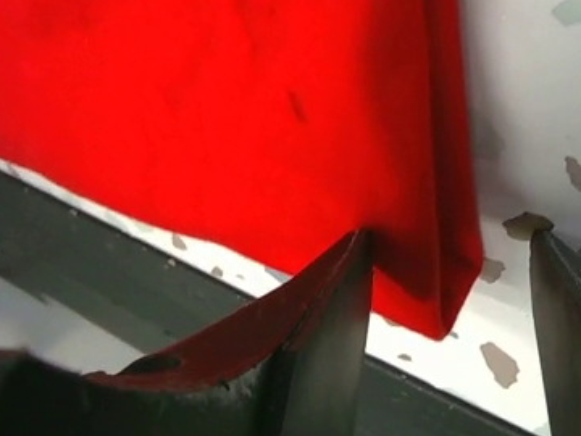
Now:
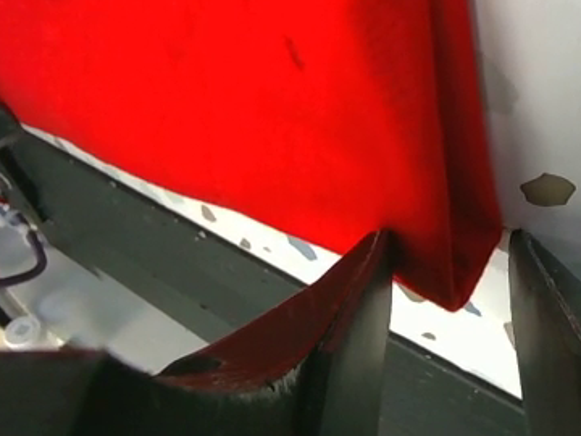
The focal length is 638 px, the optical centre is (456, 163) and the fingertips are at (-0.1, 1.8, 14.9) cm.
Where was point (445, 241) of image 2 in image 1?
[433, 262]
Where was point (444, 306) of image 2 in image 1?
[427, 325]
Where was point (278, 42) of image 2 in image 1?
[279, 97]
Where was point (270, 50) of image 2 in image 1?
[273, 101]
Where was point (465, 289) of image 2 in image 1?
[448, 313]
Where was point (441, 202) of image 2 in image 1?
[431, 229]
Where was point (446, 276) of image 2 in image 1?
[433, 294]
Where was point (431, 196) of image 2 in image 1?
[422, 223]
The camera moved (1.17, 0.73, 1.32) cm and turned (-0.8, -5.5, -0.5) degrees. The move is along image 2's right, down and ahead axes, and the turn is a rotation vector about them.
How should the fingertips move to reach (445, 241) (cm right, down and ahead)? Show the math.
Same point in image 1: (433, 262)
Lens distortion: small
Corrected for the turn = (433, 262) rotated by (0.8, 5.5, 0.5) degrees = (493, 253)
Shift in x = 493 - 445 = 48 px
Pixels from centre = 493 - 456 = 37 px
Depth = (focal length · move right - pixels from centre · move ahead) / shift = (638 · 1.17 - 37 · 1.32) / 48 = (746.46 - 48.84) / 48 = 697.62 / 48 = 14.5 cm
Right of the camera = (x - centre x) · depth / focal length = (445 - 456) · 14.5 / 638 = -0.2 cm
Down from the camera = (y - centre y) · depth / focal length = (241 - 163) · 14.5 / 638 = 1.8 cm
Offset = (right, down, depth) - fingertips = (-0.2, 1.8, 14.5) - (-0.1, 1.8, 14.9) = (-0.1, 0.0, -0.4) cm
Between the fingers? yes
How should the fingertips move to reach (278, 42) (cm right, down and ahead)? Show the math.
Same point in image 1: (279, 97)
Lens distortion: small
Corrected for the turn = (279, 97) rotated by (0.8, 5.5, 0.5) degrees = (344, 88)
Shift in x = 344 - 278 = 66 px
Pixels from centre = 344 - 456 = -112 px
Depth = (focal length · move right - pixels from centre · move ahead) / shift = (638 · 1.17 - (-112) · 1.32) / 66 = (746.46 - (-147.84)) / 66 = 894.3 / 66 = 13.5 cm
Right of the camera = (x - centre x) · depth / focal length = (278 - 456) · 13.5 / 638 = -3.8 cm
Down from the camera = (y - centre y) · depth / focal length = (42 - 163) · 13.5 / 638 = -2.6 cm
Offset = (right, down, depth) - fingertips = (-3.8, -2.6, 13.5) - (-0.1, 1.8, 14.9) = (-3.7, -4.4, -1.4) cm
Between the fingers? no
